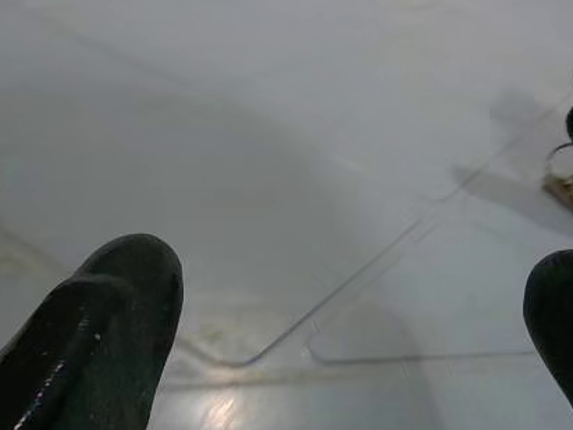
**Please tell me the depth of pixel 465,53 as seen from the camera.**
37.6 cm

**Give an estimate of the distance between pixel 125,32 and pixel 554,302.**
24.6 cm

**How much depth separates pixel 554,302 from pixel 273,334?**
5.1 cm

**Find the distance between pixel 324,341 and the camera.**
14.5 cm

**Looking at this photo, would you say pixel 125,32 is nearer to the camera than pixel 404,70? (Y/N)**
Y

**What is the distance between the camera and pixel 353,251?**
17.7 cm

